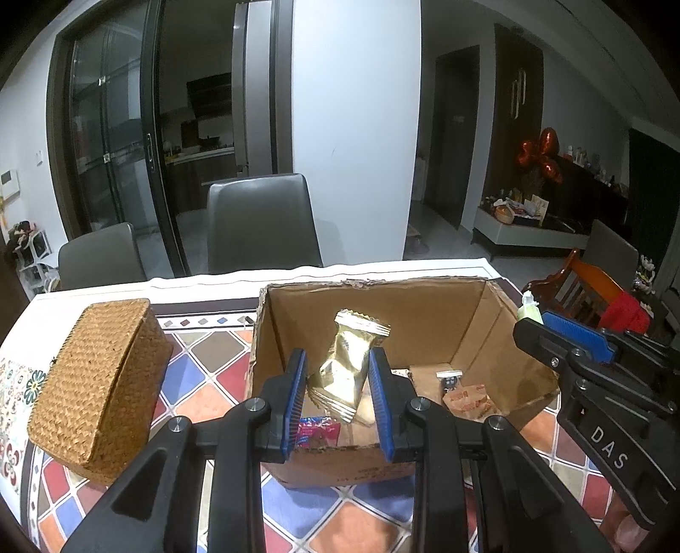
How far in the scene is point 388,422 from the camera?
7.3 centimetres

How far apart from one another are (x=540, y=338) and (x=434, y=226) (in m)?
2.827

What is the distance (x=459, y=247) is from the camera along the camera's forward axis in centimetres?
228.2

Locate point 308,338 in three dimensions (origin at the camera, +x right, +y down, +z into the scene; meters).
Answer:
(-0.030, 0.052, 0.270)

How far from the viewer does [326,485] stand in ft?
0.640

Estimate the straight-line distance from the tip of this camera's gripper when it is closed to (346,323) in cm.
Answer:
1.8

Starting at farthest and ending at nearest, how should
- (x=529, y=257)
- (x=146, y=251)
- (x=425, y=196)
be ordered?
1. (x=425, y=196)
2. (x=529, y=257)
3. (x=146, y=251)

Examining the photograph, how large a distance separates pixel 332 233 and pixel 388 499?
1.250 m

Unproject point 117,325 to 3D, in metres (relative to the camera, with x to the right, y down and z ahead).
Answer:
(-0.294, 0.048, 0.257)

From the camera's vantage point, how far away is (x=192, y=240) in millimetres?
2276

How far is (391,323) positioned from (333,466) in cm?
16.1

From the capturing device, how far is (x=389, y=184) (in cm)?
121.9

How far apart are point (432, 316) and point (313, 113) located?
3.537 feet

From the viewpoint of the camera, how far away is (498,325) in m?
0.232

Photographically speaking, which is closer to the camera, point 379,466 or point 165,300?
point 379,466

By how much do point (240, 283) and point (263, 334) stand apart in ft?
1.085

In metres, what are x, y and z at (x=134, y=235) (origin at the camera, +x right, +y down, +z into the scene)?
(-0.567, -0.150, 0.558)

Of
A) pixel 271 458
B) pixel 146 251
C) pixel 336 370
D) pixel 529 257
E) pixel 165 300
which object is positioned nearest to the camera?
pixel 271 458

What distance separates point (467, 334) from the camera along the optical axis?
0.950 ft

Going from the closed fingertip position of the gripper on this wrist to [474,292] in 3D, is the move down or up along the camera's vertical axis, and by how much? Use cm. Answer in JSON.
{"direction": "up", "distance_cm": 3.2}

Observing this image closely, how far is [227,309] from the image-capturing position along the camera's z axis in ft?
1.422

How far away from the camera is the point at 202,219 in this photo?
2.721 metres

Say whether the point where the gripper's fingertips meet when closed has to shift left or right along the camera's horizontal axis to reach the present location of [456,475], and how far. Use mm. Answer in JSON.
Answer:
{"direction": "right", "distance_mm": 29}

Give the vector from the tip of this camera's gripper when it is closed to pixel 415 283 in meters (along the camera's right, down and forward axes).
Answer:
(0.075, -0.041, 0.111)

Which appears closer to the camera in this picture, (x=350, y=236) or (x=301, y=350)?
(x=301, y=350)

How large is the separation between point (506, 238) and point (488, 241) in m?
0.235

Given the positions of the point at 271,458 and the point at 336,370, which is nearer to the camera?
the point at 271,458
